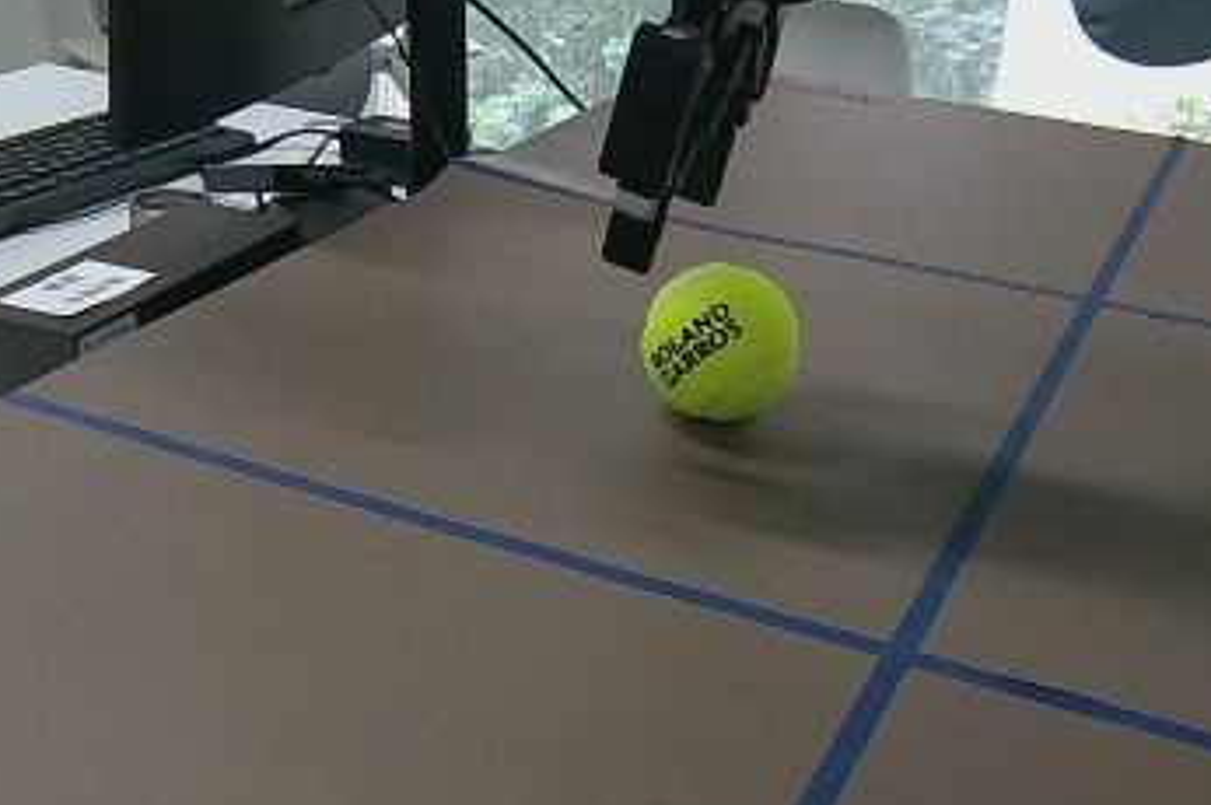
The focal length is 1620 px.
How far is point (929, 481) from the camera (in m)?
0.680
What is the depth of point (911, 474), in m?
0.686
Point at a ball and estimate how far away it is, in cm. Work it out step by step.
Pixel: (722, 327)
Opposite edges: (642, 343), (796, 343)
Apparent size = 796 - 642 = 154 px
Physical size ≈ 6.6 cm
Depth = focal length × physical size / apparent size = 1620 × 6.6 / 154 = 69.4 cm
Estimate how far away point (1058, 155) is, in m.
1.141
